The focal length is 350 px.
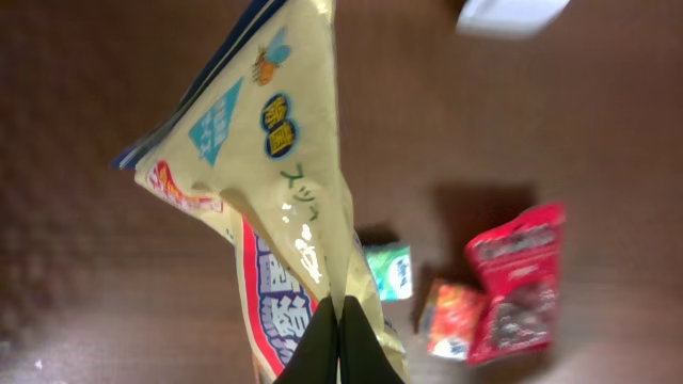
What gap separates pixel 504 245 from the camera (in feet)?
1.11

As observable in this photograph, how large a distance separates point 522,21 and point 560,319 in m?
0.33

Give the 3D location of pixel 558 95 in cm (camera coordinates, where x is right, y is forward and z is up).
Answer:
(23.0, 36.6, 10.3)

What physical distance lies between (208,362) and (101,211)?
185 mm

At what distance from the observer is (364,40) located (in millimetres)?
339

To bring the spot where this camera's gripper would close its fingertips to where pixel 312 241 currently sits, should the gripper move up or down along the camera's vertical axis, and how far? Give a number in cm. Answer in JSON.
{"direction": "up", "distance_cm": 2.0}

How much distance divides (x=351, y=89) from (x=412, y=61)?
68mm

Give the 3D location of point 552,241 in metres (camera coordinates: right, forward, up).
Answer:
(0.208, 0.342, -0.049)

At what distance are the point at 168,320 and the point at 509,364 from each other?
14.90 inches

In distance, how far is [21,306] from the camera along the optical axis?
33.3 cm

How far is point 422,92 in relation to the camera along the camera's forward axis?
0.35m

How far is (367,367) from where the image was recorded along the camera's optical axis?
0.06 metres

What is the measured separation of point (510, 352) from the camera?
362 millimetres

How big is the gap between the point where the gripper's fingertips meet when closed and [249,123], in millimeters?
65

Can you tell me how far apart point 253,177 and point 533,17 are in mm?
358

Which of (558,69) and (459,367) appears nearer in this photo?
(558,69)

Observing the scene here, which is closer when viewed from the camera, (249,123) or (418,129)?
(249,123)

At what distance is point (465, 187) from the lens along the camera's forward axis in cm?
36.6

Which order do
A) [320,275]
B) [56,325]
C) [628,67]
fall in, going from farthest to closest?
[628,67], [56,325], [320,275]

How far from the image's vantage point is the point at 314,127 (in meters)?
0.10

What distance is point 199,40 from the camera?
323mm

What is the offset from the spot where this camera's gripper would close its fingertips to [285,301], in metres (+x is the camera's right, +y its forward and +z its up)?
(-0.019, 0.024, -0.004)

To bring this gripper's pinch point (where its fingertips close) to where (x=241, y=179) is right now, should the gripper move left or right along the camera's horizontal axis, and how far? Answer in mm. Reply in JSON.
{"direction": "left", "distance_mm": 31}

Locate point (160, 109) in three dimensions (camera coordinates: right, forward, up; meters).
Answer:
(-0.172, 0.326, 0.079)

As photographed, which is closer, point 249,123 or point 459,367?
point 249,123

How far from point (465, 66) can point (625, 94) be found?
0.19 meters

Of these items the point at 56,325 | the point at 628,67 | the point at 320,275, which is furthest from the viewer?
the point at 628,67
